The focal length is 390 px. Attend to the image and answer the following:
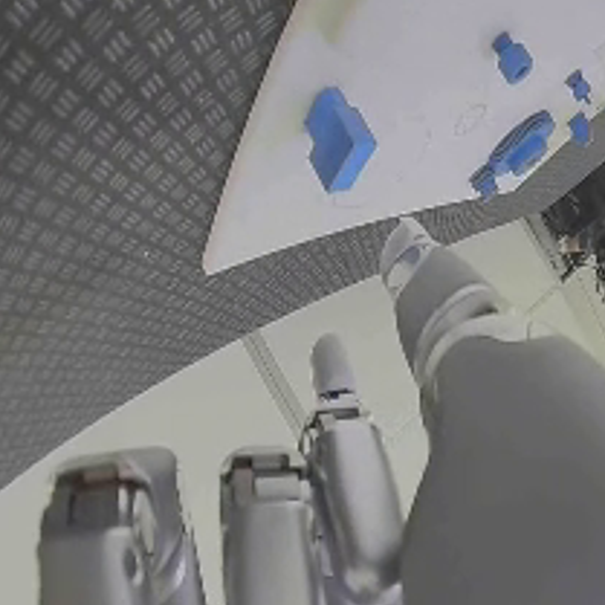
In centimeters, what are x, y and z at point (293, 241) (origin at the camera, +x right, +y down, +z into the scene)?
(-0.6, -2.8, 23.4)

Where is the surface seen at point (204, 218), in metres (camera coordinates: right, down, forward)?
(-0.044, -0.030, 0.177)

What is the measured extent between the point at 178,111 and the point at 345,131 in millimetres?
56

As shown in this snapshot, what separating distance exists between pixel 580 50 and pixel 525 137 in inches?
2.90

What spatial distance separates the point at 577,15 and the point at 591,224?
1.935 m

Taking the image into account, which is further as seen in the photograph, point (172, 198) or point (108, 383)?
point (108, 383)

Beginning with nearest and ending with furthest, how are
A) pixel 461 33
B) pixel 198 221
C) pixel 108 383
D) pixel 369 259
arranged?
pixel 461 33, pixel 198 221, pixel 108 383, pixel 369 259

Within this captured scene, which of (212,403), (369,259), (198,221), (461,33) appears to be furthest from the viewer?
(212,403)

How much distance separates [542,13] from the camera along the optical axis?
0.145 meters

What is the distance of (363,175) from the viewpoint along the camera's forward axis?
0.700ft

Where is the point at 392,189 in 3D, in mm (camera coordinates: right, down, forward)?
(55, -60, 252)

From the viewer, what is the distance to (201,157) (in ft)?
0.487

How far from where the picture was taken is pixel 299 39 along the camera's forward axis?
4.71 inches

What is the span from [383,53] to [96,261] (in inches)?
4.85

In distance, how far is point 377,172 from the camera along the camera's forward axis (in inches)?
8.72

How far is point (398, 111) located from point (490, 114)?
9.1 centimetres

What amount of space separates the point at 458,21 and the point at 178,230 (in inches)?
5.07

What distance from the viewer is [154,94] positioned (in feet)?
0.381

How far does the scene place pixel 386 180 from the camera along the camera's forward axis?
237 millimetres

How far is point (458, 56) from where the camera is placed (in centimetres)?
15.3

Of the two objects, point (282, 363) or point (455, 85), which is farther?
point (282, 363)

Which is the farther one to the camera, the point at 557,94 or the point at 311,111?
the point at 557,94

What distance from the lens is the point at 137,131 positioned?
0.122 metres
